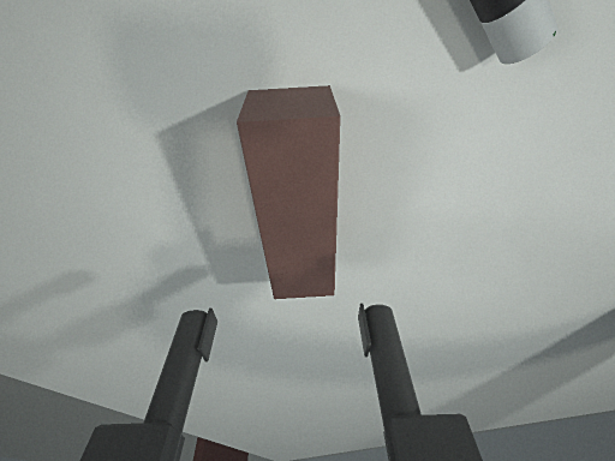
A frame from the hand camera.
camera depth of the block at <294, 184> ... 129 millimetres
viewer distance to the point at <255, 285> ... 246 millimetres
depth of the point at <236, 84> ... 140 millimetres
